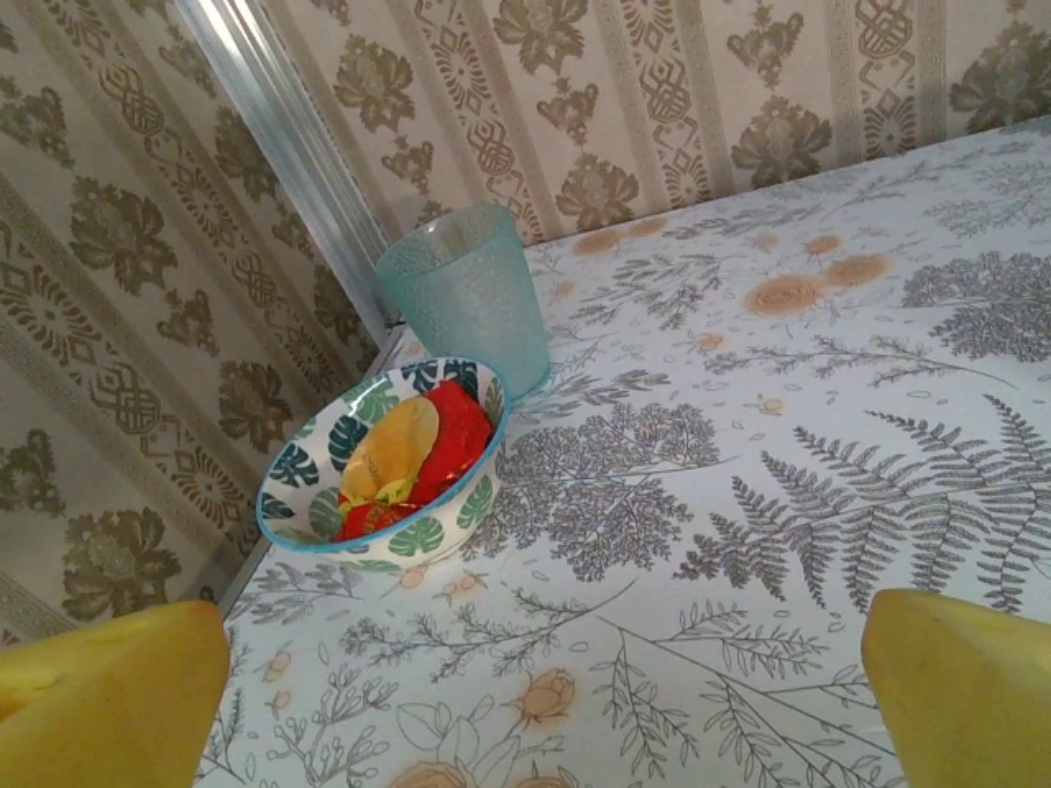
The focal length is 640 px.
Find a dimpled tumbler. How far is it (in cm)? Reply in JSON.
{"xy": [457, 279], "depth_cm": 31.1}
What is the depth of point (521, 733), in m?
0.22
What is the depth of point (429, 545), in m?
0.26
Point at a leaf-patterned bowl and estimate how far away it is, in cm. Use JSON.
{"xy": [298, 504], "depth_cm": 29.7}
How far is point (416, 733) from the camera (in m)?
0.23
